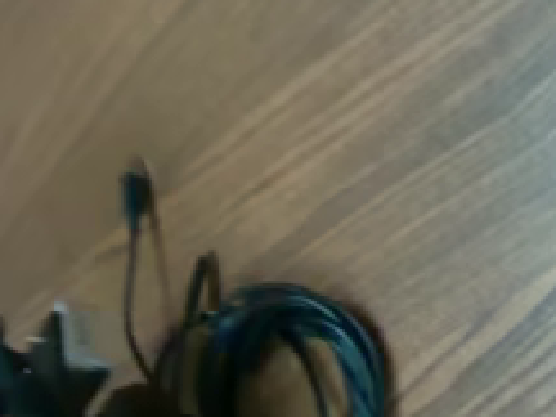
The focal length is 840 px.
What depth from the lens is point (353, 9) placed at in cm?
43.0

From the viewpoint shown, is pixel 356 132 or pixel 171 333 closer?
pixel 356 132

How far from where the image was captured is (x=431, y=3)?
0.402 meters

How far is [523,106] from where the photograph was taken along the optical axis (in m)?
0.370

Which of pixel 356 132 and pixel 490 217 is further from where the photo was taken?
pixel 356 132

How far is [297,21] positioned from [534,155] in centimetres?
15.7

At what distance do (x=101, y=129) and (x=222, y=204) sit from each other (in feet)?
0.378

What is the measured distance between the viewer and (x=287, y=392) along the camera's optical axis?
444mm

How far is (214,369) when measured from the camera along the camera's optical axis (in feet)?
1.520

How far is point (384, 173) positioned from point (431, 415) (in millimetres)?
118

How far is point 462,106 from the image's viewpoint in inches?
15.34

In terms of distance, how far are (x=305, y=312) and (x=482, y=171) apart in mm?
117

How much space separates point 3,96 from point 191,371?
0.260 metres

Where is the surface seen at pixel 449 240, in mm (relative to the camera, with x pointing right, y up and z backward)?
(82, -15, -390)

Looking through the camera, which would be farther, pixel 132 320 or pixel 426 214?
pixel 132 320

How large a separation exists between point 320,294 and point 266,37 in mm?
146

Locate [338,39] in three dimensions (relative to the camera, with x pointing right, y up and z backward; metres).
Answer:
(0.033, 0.089, -0.435)

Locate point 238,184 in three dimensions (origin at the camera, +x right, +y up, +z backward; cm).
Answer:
(-2.1, 1.4, -47.3)

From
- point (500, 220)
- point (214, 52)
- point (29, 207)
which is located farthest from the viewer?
point (29, 207)

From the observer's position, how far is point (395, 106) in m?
0.412

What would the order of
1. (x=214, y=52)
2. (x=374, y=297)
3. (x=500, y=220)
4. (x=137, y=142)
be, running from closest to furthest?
(x=500, y=220) < (x=374, y=297) < (x=214, y=52) < (x=137, y=142)

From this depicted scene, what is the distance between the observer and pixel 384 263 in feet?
1.351

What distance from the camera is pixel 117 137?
1.757 feet
